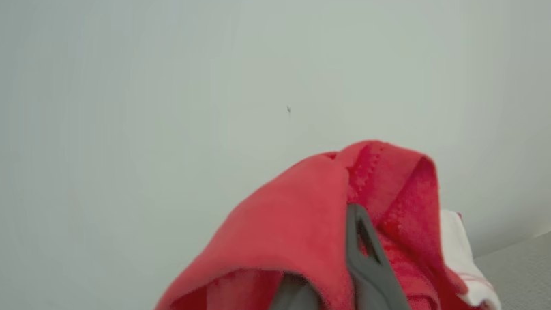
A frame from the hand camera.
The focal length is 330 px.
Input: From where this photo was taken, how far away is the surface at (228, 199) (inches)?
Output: 20.8 inches
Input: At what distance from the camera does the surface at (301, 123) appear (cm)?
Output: 51.7 centimeters
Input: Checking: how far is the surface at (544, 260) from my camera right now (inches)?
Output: 16.7 inches
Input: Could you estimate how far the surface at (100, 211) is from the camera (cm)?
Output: 50.0 centimeters
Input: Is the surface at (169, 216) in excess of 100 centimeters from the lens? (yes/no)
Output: no
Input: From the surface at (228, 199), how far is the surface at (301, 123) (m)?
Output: 0.162 meters
